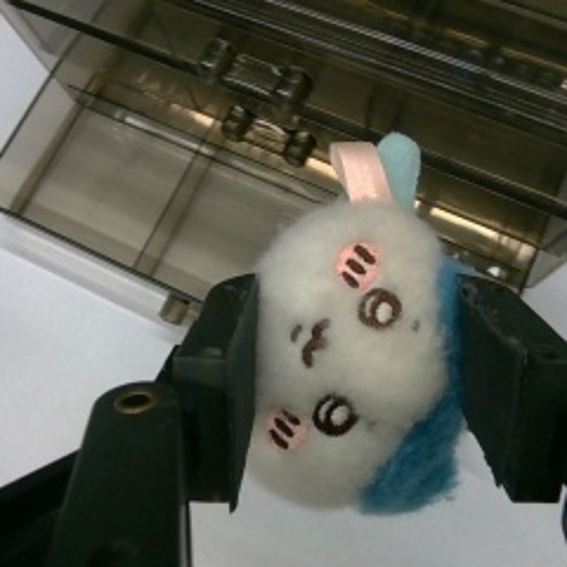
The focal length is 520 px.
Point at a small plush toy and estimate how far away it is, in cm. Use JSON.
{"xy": [362, 355], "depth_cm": 8.0}
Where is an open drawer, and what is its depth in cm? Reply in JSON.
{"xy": [107, 187], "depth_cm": 23.9}
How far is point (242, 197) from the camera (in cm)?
23.4
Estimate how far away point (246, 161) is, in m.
0.24
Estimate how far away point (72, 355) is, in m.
0.22
